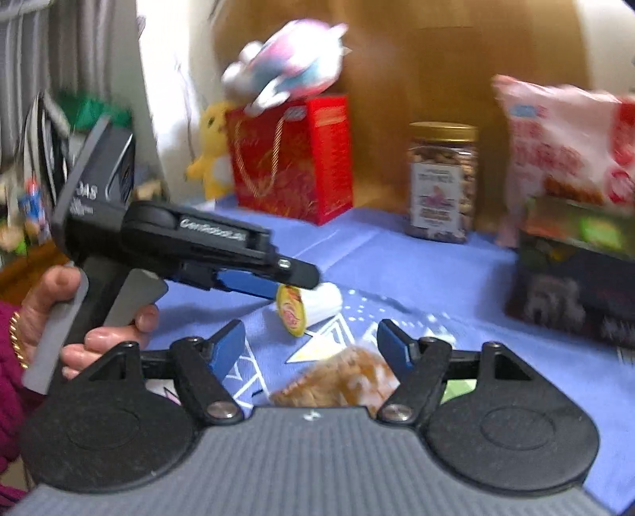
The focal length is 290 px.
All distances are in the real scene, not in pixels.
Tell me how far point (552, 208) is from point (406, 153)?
0.881ft

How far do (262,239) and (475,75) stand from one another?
39.2 centimetres

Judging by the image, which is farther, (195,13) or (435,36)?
(195,13)

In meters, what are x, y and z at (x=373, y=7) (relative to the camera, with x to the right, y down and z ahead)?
(0.106, -0.399, 0.349)

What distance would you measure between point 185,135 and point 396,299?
76.0cm

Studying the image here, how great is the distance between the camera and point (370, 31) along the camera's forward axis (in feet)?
1.241

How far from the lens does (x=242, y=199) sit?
562 millimetres

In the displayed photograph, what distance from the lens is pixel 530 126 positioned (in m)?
0.261

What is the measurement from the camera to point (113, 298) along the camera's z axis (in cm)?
16.4

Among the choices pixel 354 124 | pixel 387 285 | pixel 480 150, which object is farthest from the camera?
pixel 354 124

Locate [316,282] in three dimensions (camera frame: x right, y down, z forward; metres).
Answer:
(0.005, 0.021, 0.208)

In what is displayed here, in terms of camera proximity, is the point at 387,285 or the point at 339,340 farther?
the point at 387,285

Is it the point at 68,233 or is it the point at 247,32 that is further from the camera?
the point at 247,32

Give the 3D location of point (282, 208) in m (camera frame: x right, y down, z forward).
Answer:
(-0.044, -0.075, 0.503)

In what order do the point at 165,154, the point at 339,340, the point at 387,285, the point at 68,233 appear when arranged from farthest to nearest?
the point at 165,154 → the point at 387,285 → the point at 339,340 → the point at 68,233

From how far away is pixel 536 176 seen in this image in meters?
0.273

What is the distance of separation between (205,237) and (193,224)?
0.034 ft

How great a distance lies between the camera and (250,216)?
49.7 cm

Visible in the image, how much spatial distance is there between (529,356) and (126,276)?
0.966 ft

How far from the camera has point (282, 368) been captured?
8.42 inches

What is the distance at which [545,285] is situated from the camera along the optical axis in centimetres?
18.7

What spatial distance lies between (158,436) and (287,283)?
15.6 centimetres

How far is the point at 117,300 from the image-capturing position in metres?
0.165
